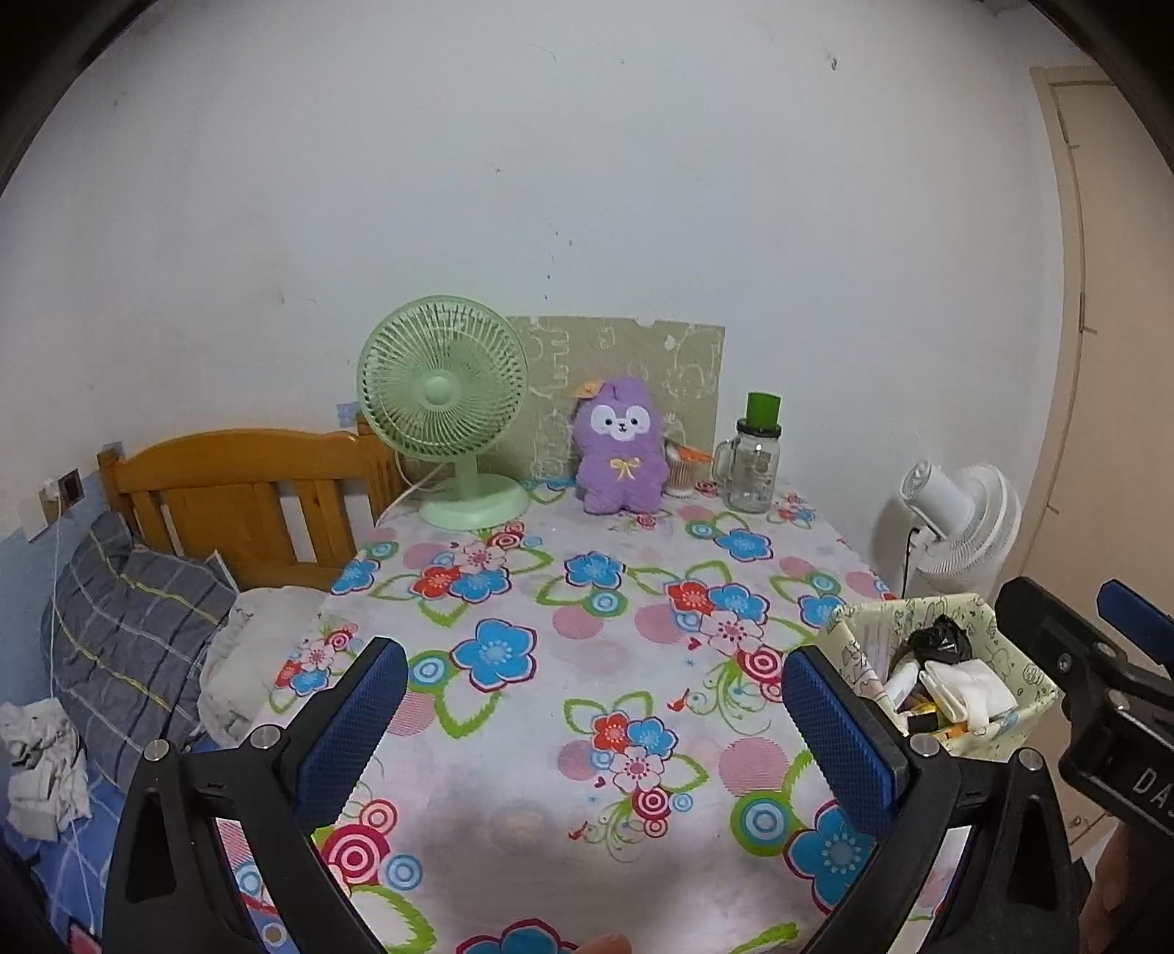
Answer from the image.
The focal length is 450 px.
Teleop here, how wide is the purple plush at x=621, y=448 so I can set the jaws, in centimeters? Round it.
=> 14 cm.
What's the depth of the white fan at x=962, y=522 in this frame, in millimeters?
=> 676 mm.
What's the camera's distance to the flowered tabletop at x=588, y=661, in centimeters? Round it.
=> 41 cm.
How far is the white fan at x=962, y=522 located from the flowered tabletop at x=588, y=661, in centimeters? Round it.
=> 80 cm.
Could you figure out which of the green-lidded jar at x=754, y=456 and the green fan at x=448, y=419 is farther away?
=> The green-lidded jar.
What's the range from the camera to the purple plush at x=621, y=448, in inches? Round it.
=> 26 in.
